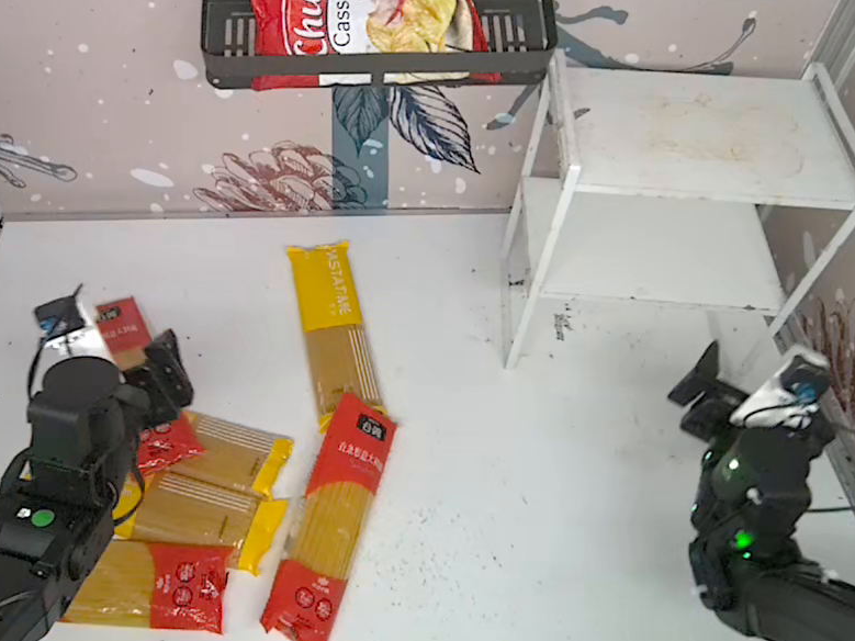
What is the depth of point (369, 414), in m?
0.96
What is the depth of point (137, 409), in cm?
70.0
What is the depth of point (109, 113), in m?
1.15
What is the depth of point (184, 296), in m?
1.14
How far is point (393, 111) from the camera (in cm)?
115.4
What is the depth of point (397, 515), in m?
0.92
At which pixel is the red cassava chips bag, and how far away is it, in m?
(345, 1), 0.887 m
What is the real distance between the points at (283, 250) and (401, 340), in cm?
22.9
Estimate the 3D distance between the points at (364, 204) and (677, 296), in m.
0.51
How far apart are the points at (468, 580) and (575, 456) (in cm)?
21.2
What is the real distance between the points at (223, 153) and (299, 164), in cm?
11.5
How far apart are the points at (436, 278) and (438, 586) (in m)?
0.44
